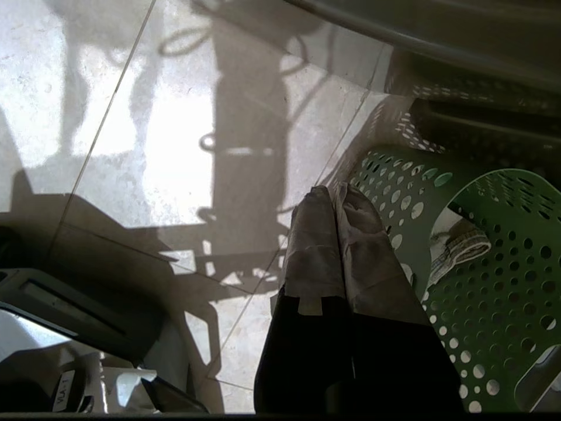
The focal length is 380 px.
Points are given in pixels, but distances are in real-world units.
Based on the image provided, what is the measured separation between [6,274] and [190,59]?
0.366 metres

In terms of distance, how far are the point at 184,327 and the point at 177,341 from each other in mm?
60

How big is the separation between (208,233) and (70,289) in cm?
23.7

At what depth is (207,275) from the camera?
0.676 m

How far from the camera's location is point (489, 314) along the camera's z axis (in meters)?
0.566

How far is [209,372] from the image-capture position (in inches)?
29.42

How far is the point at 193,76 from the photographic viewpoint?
569mm

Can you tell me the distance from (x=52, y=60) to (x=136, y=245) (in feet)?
0.970

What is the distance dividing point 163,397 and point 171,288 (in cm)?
22.4

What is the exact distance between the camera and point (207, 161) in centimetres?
61.3

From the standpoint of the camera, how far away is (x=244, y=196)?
64.1 centimetres

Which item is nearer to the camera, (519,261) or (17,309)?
(17,309)

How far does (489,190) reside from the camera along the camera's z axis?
1.911ft

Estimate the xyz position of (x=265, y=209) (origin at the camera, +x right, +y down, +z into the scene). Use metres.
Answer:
(-0.027, -0.003, 0.654)

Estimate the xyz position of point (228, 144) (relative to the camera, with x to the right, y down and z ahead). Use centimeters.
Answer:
(-8.3, -10.6, 61.0)

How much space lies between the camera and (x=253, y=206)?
64.9 cm

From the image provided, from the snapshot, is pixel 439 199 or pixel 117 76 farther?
pixel 117 76

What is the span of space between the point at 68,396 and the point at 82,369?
1.36 inches

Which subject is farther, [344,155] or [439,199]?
[344,155]

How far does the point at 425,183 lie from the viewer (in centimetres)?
40.5

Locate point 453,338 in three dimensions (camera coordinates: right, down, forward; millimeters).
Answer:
(286, 213, 604)
